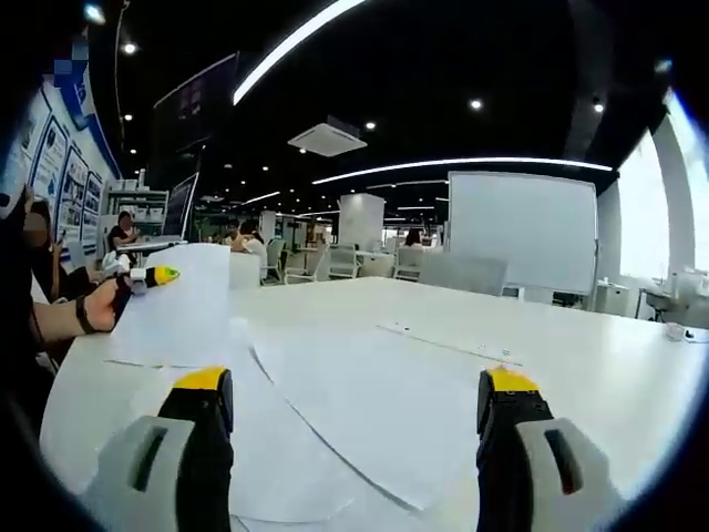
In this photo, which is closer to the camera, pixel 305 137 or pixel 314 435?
pixel 314 435

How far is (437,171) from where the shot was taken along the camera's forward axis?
4390 millimetres

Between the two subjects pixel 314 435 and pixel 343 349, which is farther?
pixel 343 349

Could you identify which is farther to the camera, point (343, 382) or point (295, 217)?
point (295, 217)

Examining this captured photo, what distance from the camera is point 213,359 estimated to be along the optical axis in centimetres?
24.9

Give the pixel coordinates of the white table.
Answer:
(576, 355)

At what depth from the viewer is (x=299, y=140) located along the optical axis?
3.10 meters

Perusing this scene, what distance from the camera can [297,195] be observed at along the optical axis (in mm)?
5064

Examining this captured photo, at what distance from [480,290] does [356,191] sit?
15.683 ft

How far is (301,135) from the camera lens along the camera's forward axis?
295.7 centimetres

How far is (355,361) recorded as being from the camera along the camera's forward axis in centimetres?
30.5

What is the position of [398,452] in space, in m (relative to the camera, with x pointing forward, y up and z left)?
(0.141, -0.147, -0.035)

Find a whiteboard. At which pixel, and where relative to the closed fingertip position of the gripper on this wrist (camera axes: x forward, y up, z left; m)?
[521,227], offset (0.822, 0.265, -0.830)

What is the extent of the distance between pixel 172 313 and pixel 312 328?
0.26 meters

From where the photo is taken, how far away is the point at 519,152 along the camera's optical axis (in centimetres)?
294.6

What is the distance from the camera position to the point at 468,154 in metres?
3.47

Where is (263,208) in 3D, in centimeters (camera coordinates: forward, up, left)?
(490.8, 137.5, 209.2)

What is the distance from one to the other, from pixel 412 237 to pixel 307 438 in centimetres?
387.7

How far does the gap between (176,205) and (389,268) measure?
3353 millimetres
